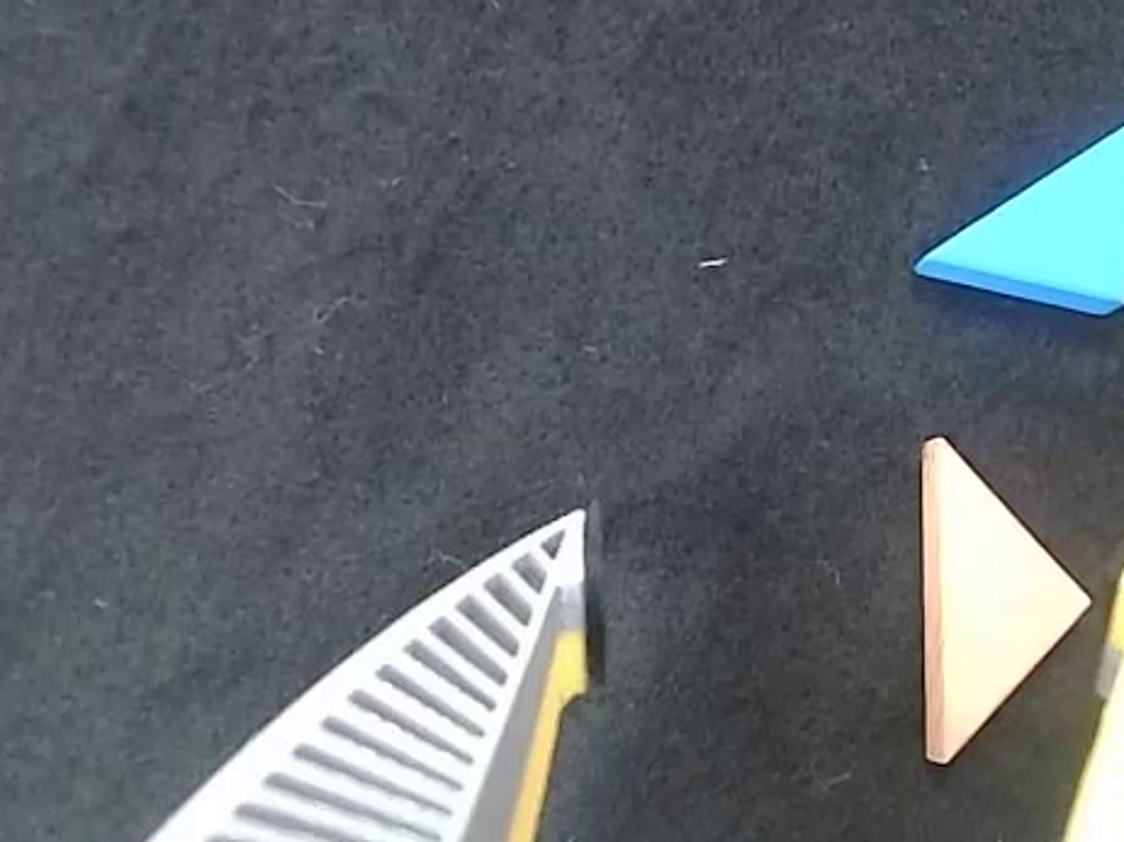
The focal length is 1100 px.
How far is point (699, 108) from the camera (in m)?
0.18
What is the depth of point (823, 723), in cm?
16.7
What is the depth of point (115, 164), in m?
0.17
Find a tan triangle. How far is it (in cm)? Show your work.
Location: (986, 597)
Opposite edges: (923, 601), (1088, 597)
Apparent size = √((1088 - 923)² + (601 - 597)²) = 165 px
Real size ≈ 2.5 cm
Depth = focal length × real size / apparent size = 1100 × 2.5 / 165 = 16.7 cm
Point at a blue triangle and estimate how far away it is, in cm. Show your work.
Location: (1052, 227)
Opposite edges: (1023, 187), (1105, 314)
Apparent size = √((1105 - 1023)² + (314 - 187)²) = 151 px
Real size ≈ 2.5 cm
Depth = focal length × real size / apparent size = 1100 × 2.5 / 151 = 18.2 cm
